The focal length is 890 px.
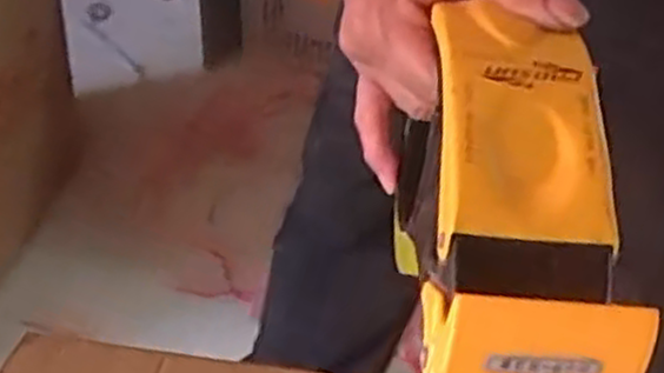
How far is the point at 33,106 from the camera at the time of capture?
1.368 meters

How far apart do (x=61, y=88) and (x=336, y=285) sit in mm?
822

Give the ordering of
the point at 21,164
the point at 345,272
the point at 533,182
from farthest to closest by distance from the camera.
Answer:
the point at 21,164 → the point at 345,272 → the point at 533,182

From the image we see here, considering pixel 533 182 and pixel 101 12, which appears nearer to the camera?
pixel 533 182

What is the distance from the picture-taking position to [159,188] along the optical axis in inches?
63.45

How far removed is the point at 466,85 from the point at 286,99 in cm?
149.9

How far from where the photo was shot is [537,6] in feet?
1.095

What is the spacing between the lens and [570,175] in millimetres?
300

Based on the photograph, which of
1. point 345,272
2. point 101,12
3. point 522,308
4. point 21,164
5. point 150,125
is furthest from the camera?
point 101,12

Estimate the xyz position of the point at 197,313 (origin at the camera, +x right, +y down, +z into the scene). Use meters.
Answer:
(-0.232, 0.219, 1.540)

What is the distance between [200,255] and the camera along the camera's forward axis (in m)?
1.596

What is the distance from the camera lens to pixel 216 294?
158.3 centimetres

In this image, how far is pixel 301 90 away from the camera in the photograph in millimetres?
1808

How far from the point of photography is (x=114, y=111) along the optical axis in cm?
167.8

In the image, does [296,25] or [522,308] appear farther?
[296,25]

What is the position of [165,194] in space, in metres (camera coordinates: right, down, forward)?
(-0.299, 0.015, 1.613)

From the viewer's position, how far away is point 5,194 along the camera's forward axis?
128.7 cm

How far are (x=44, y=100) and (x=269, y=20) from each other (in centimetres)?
55.2

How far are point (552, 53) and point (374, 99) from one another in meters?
0.098

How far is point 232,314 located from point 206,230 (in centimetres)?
16.5

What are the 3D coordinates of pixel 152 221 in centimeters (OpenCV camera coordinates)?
(-31.4, 6.2, 157.3)

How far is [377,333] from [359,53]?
55.3 centimetres

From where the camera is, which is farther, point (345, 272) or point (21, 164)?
point (21, 164)
